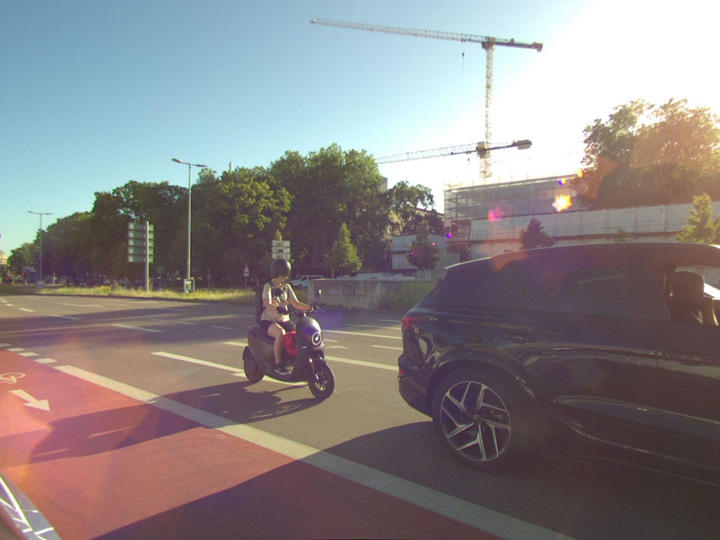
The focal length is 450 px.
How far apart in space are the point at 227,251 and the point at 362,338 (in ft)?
186

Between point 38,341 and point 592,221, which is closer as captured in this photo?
point 38,341

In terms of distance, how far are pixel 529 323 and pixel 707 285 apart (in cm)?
144

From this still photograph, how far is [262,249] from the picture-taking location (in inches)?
2487

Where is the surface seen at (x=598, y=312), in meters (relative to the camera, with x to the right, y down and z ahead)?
(1.54, 0.27, 2.89)

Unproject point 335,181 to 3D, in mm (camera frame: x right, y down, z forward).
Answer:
(-4429, -15409, 79962)

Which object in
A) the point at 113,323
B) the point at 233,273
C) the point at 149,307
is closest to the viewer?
the point at 113,323

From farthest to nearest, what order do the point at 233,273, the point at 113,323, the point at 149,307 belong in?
1. the point at 233,273
2. the point at 149,307
3. the point at 113,323

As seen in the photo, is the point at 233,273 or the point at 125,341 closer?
the point at 125,341

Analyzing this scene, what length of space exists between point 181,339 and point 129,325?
451cm

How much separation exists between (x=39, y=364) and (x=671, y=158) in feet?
185

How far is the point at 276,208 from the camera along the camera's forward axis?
73.8 metres

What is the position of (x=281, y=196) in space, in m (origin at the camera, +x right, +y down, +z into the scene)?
(-11.80, -10.79, 67.89)

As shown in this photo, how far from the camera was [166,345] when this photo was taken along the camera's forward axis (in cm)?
977

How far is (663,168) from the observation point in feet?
156

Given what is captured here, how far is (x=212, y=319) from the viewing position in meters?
15.7

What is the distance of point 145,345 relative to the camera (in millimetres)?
9823

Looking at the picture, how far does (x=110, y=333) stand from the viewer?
12.2 m

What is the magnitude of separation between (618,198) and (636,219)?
32.7 ft

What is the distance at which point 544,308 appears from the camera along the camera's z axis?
10.2 feet

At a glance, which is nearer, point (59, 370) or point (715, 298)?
point (715, 298)

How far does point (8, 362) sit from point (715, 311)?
10.3m

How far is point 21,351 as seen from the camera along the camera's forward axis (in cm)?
932
